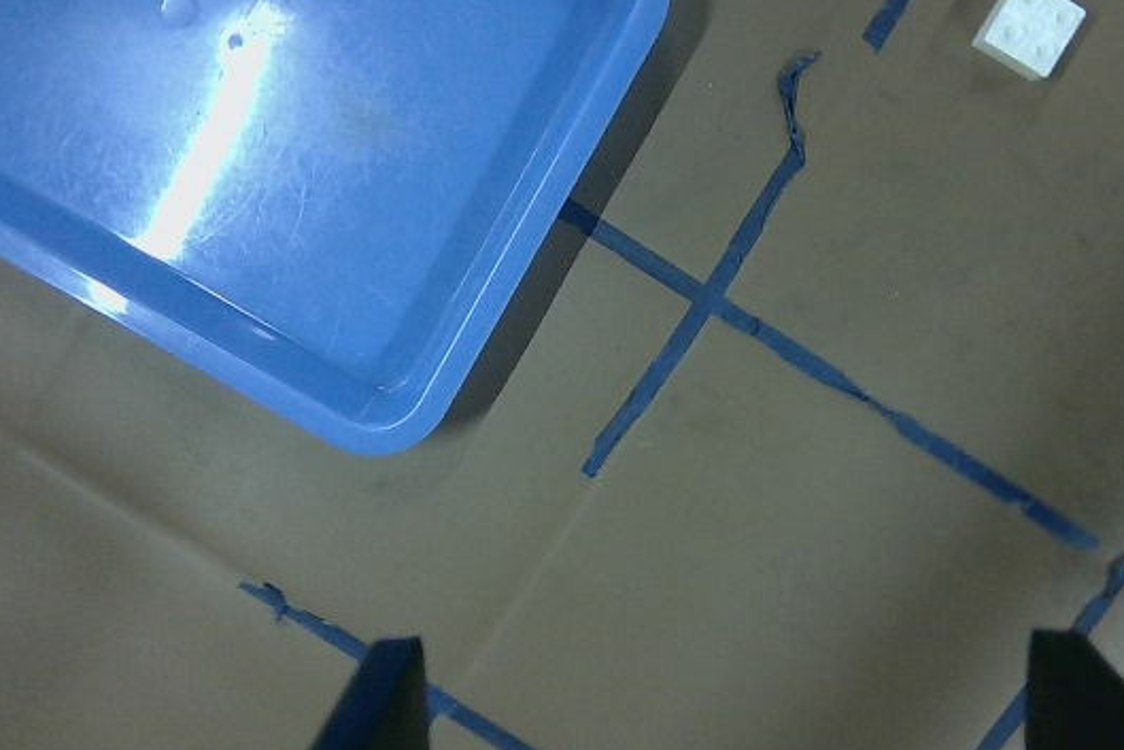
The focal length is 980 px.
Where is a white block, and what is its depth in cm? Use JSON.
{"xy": [1033, 20], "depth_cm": 41.4}
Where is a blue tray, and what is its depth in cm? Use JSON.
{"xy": [307, 47], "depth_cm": 44.7}
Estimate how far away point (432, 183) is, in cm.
45.2
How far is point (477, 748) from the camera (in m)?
0.488
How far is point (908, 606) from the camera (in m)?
0.471
